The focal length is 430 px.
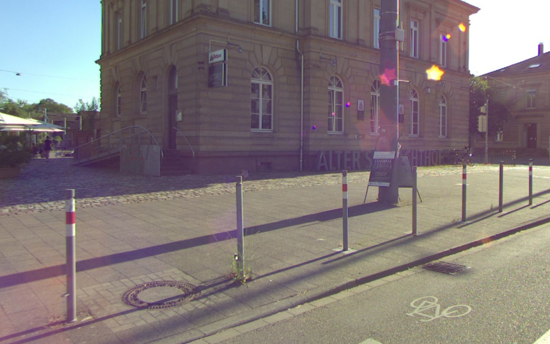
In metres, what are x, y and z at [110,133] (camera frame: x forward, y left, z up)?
(24.01, 9.22, 2.10)

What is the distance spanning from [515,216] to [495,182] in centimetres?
704

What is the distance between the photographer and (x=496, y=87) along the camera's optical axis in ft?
159

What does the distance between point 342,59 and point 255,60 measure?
4769 millimetres

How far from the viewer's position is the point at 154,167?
1543 cm

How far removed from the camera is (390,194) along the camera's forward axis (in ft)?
34.0

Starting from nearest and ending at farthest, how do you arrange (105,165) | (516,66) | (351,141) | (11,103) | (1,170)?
1. (1,170)
2. (351,141)
3. (105,165)
4. (11,103)
5. (516,66)

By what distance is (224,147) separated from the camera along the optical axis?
16.9 m

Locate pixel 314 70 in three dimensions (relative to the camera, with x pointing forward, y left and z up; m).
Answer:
(19.06, -1.78, 4.40)

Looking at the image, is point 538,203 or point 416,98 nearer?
point 538,203

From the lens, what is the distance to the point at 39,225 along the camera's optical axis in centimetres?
741

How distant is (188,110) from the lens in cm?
1684

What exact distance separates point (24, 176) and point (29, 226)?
37.5ft

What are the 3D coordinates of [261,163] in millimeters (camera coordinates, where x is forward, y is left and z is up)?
(18268, 575, 362)

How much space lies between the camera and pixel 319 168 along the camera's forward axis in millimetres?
18800

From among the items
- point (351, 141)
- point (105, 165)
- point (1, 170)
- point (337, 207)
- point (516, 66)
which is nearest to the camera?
point (337, 207)

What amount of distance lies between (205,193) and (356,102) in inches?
467

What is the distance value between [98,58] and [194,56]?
36.3 feet

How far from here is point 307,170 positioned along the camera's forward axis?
60.8 feet

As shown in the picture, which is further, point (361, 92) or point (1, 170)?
point (361, 92)

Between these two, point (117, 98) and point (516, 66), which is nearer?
point (117, 98)

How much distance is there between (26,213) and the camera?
8429mm

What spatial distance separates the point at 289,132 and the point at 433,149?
34.0 feet
